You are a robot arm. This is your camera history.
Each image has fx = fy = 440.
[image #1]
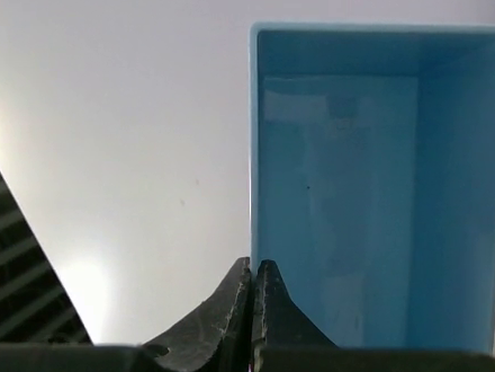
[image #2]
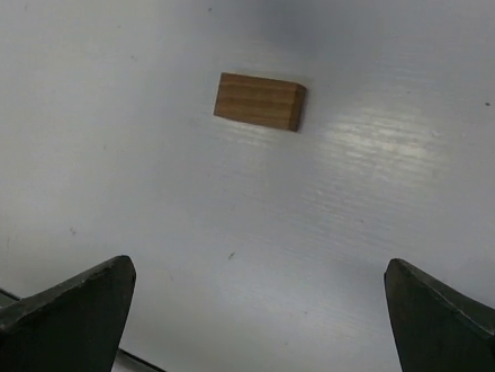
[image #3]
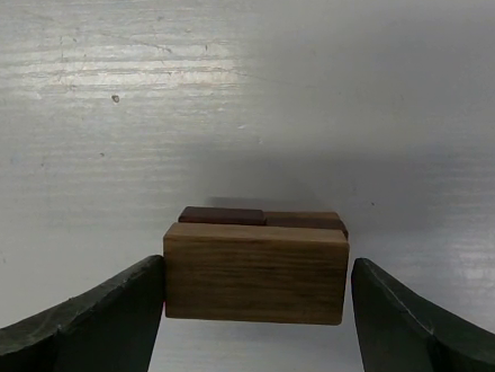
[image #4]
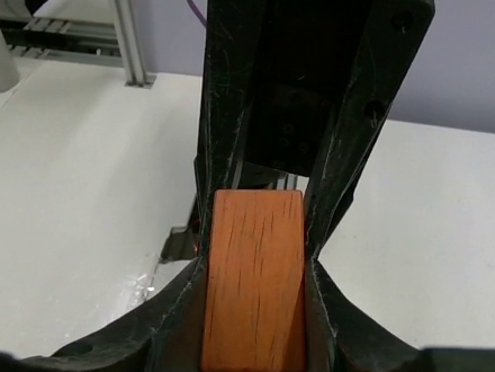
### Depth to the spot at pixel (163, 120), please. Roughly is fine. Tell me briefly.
0.77 m from the camera.

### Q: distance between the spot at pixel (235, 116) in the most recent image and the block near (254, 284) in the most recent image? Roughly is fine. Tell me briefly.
Just about 0.07 m.

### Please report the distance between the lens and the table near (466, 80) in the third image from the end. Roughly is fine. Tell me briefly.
I'd estimate 0.25 m.

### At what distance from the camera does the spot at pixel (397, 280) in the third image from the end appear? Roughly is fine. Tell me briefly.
Close to 0.13 m.

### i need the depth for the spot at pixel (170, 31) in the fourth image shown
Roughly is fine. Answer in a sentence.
The spot at pixel (170, 31) in the fourth image shown sits about 0.80 m away.

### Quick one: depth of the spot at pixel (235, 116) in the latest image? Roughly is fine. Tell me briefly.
Maybe 0.17 m.

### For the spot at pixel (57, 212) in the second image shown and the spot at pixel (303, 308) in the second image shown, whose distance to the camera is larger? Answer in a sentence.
It would be the spot at pixel (57, 212) in the second image shown.

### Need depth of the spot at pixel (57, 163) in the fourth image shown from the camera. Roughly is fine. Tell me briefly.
That's 0.70 m.

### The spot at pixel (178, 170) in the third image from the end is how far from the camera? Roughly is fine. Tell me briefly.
I'd say 0.35 m.

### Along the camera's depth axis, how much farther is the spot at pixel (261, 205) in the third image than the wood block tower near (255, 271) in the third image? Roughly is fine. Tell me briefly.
My estimate is 0.04 m.

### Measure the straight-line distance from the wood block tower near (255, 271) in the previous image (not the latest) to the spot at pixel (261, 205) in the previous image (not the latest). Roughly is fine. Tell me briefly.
About 0.05 m, straight-line.

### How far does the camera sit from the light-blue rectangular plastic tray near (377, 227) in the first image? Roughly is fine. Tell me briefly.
Its depth is about 0.19 m.

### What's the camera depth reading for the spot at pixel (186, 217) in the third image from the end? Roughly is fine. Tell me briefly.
It's 0.34 m away.

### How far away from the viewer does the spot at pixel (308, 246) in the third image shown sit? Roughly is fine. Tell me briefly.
That's 0.14 m.

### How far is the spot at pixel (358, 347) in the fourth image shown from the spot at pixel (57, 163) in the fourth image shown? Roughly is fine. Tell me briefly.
Around 0.70 m, point to point.

